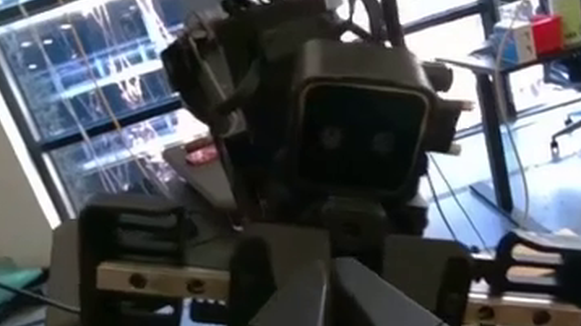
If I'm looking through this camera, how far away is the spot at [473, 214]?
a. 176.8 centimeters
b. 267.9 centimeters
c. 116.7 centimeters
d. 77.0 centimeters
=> b.
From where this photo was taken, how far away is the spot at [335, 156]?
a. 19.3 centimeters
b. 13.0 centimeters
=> a.
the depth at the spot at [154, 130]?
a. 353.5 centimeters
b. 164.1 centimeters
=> a.
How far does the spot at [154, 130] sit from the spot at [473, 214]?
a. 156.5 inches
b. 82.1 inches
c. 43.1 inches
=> b.
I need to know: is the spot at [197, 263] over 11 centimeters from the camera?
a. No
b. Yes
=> b.
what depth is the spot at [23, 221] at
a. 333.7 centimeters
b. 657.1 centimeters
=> a.
